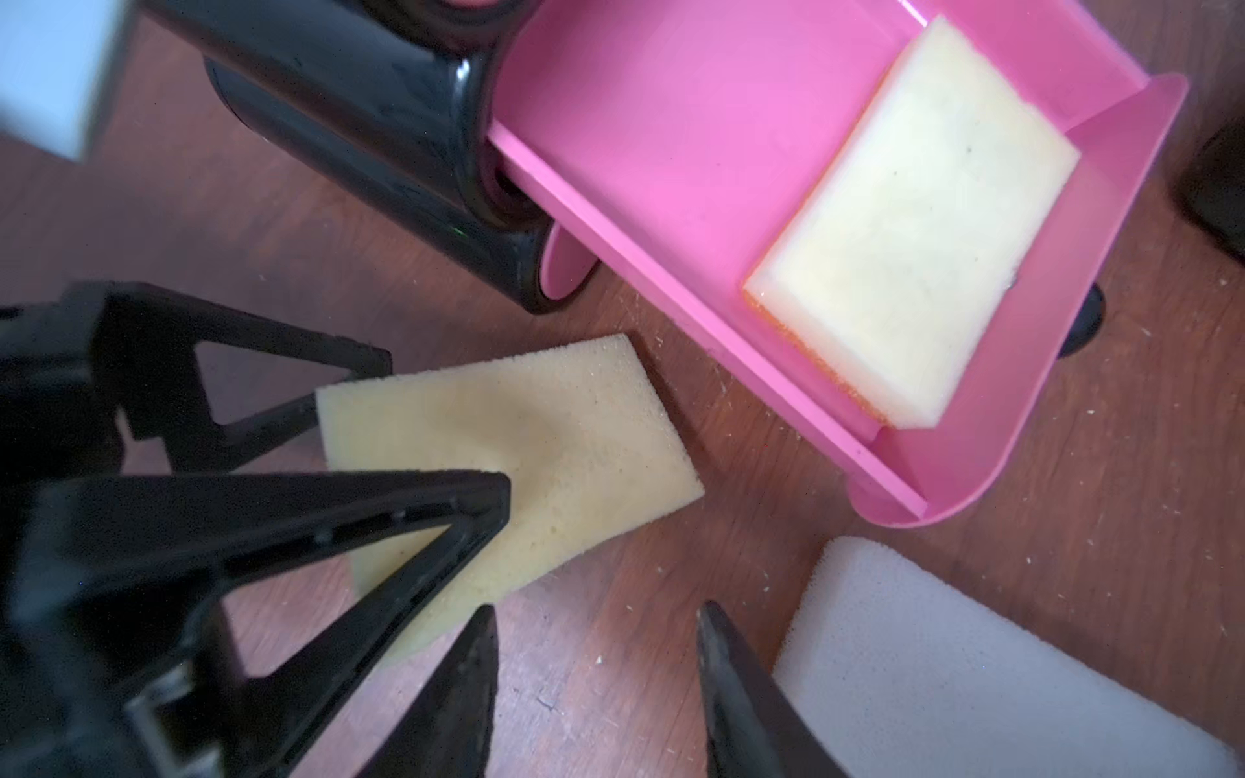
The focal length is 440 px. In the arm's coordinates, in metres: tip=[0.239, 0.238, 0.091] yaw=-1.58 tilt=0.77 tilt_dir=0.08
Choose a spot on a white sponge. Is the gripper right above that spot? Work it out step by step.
White sponge: at (944, 648)
Where the gripper would land: (620, 585)
Offset right in the image ≈ 0.105 m
Offset up in the image ≈ -0.013 m
Image right, in the arm's axes = (cos(yaw), sin(yaw)) = (cos(-1.58), sin(-1.58)) = (-0.009, -1.000)
Image up, in the arm's axes = (-sin(yaw), cos(yaw)) = (1.000, -0.009)
Move = offset right × image right + offset up × image up = 0.105 × (-0.009, -1.000) + (-0.013) × (1.000, -0.009) = (-0.014, -0.105) m
Goal = tip + move = (0.239, 0.238) + (-0.014, -0.105) = (0.225, 0.133) m
Length of the move = √((-0.014)² + (-0.105)²) = 0.106 m
Lined up (within 0.02 m)? 0.106 ≥ 0.02, so no
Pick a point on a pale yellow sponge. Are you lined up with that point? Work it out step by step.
Pale yellow sponge: at (924, 222)
Where the gripper would land: (620, 585)
Offset right in the image ≈ 0.103 m
Offset up in the image ≈ 0.111 m
Image right, in the arm's axes = (cos(yaw), sin(yaw)) = (cos(-1.58), sin(-1.58)) = (-0.009, -1.000)
Image up, in the arm's axes = (-sin(yaw), cos(yaw)) = (1.000, -0.009)
Move = offset right × image right + offset up × image up = 0.103 × (-0.009, -1.000) + 0.111 × (1.000, -0.009) = (0.110, -0.104) m
Goal = tip + move = (0.239, 0.238) + (0.110, -0.104) = (0.349, 0.134) m
Length of the move = √(0.110² + (-0.104)²) = 0.151 m
Lined up (within 0.02 m)? 0.151 ≥ 0.02, so no
